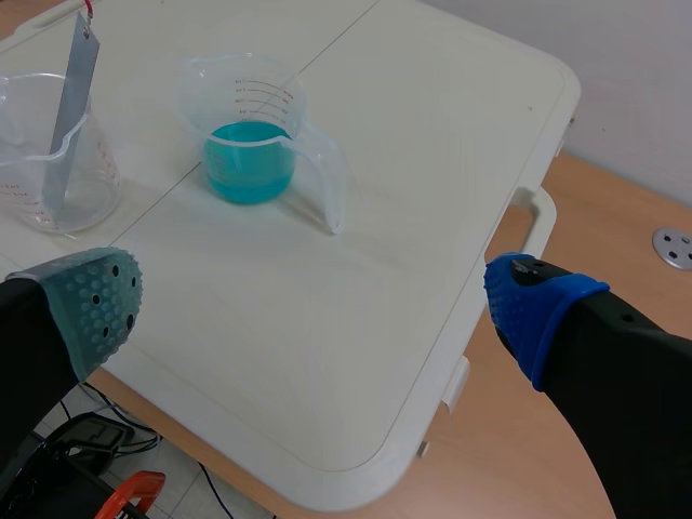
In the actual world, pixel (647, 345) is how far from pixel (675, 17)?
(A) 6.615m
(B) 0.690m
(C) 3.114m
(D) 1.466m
B
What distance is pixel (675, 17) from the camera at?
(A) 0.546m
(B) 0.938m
A
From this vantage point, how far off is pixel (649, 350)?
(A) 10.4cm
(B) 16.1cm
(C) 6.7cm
C
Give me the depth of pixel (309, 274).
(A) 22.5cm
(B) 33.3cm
B
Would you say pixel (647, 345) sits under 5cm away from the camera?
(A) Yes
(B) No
B
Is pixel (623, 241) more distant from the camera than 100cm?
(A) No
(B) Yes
A
